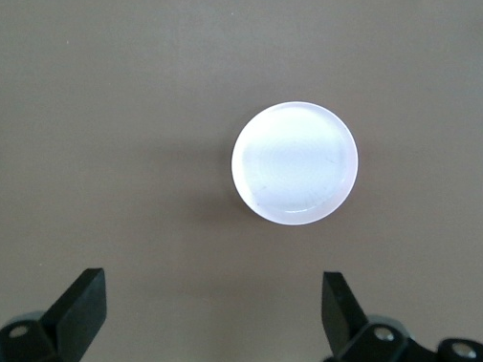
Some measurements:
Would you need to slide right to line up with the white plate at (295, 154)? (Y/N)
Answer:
Y.
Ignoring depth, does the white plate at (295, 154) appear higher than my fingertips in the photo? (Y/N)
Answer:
Y.
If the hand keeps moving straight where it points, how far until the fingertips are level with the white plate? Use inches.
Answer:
15.5
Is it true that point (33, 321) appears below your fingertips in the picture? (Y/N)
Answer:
Y.
